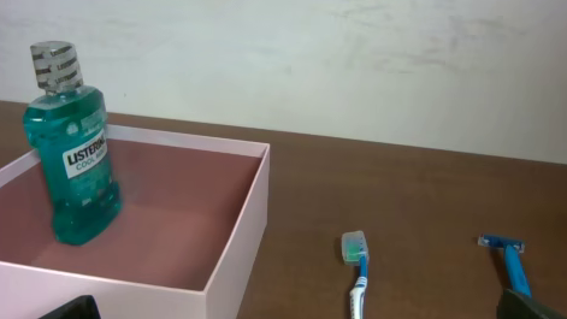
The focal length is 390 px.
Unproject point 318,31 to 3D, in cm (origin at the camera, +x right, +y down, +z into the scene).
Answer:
(5.0, -18.2, 56.4)

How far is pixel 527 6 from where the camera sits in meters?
0.511

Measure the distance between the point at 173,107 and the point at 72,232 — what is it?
0.334m

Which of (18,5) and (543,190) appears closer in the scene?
(543,190)

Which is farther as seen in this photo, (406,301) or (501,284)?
(501,284)

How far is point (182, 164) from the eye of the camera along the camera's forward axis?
0.388 m

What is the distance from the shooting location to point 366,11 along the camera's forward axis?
543mm

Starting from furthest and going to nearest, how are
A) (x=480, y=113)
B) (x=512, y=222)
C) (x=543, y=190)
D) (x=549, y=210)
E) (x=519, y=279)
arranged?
(x=480, y=113)
(x=543, y=190)
(x=549, y=210)
(x=512, y=222)
(x=519, y=279)

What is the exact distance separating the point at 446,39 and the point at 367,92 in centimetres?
12.8

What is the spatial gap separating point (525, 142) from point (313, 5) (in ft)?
1.254

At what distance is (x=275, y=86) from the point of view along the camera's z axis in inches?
23.96

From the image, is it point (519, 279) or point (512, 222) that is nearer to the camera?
point (519, 279)

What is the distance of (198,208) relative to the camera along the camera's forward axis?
414 mm

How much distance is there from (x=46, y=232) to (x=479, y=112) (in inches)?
22.71

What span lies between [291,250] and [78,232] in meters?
0.197

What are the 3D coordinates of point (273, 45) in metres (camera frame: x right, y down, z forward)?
(-0.014, -0.168, 0.582)

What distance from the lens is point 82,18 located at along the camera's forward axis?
603mm

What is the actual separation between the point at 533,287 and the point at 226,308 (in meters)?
0.284

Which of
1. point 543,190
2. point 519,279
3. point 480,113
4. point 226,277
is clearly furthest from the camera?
point 480,113

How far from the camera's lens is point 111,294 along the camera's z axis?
0.207 m

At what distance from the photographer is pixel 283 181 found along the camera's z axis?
1.620 ft

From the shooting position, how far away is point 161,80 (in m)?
0.630

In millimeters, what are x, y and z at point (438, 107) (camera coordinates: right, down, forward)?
(234, -78, 589)
